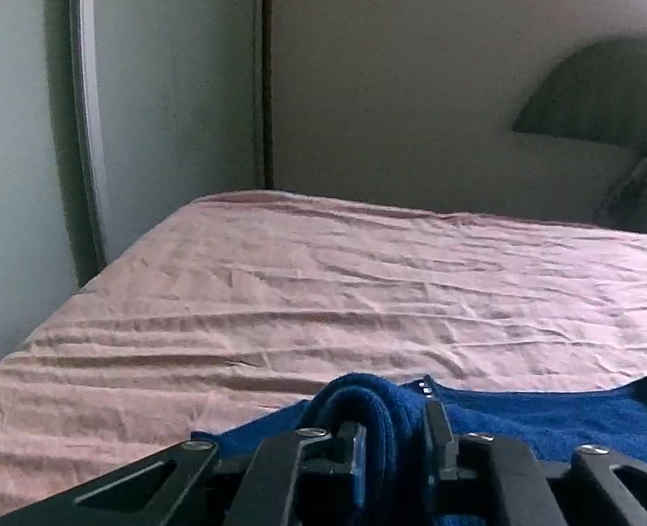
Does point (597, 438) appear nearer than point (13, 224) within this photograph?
Yes

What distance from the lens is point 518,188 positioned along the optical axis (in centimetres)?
145.9

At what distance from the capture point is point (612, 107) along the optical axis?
127.7 cm

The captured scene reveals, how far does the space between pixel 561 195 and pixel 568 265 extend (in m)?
0.976

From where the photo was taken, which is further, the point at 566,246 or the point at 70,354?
the point at 566,246

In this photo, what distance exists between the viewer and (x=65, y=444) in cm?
31.4

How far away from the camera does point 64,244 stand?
864 millimetres

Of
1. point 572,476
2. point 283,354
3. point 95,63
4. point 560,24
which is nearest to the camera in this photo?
point 572,476

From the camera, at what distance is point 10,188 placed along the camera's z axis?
0.721 m

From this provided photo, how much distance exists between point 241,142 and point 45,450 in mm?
1266

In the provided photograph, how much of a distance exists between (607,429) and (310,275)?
32.4 cm

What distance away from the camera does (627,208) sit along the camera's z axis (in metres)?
1.289

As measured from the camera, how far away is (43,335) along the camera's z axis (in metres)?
0.435

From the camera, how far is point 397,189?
157.6 cm

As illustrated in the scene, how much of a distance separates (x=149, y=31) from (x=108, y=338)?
2.535ft

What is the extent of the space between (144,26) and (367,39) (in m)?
0.701

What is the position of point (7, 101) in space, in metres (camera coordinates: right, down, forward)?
(-0.493, -0.249, 0.678)

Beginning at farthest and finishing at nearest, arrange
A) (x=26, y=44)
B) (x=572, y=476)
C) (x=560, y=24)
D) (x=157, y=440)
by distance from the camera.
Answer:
1. (x=560, y=24)
2. (x=26, y=44)
3. (x=157, y=440)
4. (x=572, y=476)

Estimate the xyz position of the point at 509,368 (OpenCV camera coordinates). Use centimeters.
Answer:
(14.6, 8.4, 39.3)

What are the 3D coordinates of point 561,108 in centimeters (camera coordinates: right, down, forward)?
(65.4, -44.4, 132.5)

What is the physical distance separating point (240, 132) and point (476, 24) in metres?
0.729

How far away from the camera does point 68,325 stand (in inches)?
17.71

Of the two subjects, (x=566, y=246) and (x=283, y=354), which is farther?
(x=566, y=246)
